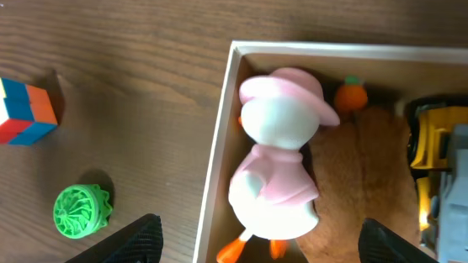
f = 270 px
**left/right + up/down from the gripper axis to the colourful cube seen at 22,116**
Move the gripper 0.236 metres to the left and 0.021 metres down.

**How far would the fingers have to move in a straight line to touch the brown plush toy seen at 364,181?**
I estimate 0.081 metres.

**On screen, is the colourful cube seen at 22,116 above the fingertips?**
Yes.

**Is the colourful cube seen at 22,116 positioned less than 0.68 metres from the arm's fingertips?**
yes

